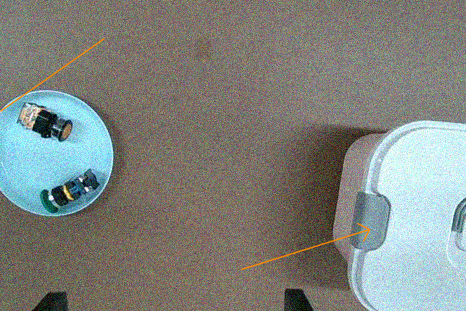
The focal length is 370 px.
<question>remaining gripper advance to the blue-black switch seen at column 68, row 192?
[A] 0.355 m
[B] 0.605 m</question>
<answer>A</answer>
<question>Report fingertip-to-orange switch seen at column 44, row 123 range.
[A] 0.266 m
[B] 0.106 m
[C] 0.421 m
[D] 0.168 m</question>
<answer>C</answer>
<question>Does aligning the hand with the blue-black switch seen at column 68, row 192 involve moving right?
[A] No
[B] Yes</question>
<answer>A</answer>
